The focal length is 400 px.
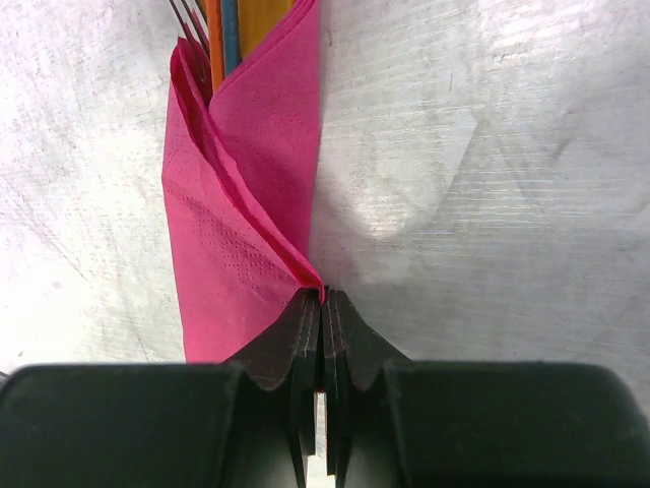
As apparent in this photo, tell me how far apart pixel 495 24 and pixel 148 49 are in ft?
0.443

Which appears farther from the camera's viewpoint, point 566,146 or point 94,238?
point 94,238

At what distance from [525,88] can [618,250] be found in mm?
47

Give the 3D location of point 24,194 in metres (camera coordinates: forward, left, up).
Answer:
(0.265, 0.200, 0.032)

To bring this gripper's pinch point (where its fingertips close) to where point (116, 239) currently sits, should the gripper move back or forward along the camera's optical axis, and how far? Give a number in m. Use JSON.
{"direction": "forward", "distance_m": 0.073}

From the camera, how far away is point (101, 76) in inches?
7.33

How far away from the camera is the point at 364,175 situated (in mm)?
131

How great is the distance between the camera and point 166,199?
6.02 inches

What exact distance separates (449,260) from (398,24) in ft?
0.230

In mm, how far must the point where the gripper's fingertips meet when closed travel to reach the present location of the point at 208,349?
57

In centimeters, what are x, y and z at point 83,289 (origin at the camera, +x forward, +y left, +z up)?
(26.2, 15.8, -3.1)

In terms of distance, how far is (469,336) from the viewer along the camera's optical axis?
0.128 m

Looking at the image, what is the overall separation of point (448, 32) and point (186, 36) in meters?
0.097

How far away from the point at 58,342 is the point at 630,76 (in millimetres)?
378

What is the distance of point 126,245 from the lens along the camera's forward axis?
218mm

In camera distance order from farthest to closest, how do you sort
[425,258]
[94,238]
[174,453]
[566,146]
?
[94,238] > [425,258] > [566,146] > [174,453]

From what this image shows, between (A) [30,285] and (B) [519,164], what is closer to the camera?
(B) [519,164]

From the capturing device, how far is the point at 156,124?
176mm

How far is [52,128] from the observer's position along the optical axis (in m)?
0.222

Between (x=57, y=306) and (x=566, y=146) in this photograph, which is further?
(x=57, y=306)

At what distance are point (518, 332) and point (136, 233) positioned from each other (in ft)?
0.603

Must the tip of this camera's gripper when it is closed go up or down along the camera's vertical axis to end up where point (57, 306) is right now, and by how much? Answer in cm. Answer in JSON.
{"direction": "down", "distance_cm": 2.9}

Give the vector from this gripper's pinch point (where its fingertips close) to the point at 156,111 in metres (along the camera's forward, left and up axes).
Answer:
(0.024, 0.069, 0.076)

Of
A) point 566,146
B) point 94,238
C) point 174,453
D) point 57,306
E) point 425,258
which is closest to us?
point 174,453

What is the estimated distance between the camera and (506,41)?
99 mm

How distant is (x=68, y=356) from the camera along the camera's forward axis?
12.30 inches

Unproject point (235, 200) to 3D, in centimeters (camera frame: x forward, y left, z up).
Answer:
(13.4, 2.9, 1.4)
